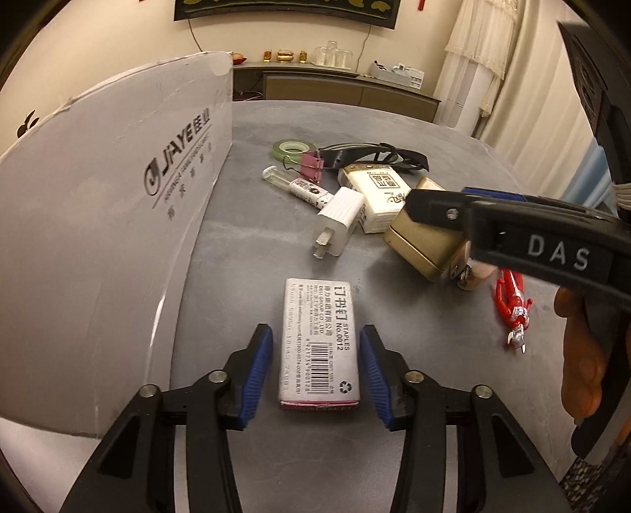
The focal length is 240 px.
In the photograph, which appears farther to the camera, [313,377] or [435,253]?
[435,253]

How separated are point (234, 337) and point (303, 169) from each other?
15.7 cm

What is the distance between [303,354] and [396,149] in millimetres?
223

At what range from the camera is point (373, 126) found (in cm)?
37.0

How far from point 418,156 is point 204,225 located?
0.236m

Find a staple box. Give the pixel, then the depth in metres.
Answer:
[318,343], 0.110 metres

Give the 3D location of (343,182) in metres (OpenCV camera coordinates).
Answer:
(0.026, -0.080, 0.216)

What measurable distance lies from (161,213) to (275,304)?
8.3cm

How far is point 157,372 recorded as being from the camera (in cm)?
8.6

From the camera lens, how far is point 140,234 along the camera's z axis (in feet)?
0.252

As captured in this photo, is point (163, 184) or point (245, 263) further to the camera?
point (245, 263)

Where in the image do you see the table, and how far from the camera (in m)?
(245,252), 0.163 m

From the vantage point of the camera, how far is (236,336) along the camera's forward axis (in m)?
0.127

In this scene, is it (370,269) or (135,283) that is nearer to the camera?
(135,283)

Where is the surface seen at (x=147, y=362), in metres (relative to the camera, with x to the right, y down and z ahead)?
(-0.070, 0.039, 0.078)

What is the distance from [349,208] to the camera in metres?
0.160

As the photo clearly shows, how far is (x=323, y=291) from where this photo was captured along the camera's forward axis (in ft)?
0.422

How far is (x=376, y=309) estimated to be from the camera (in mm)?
149

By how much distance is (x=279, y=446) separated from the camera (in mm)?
94
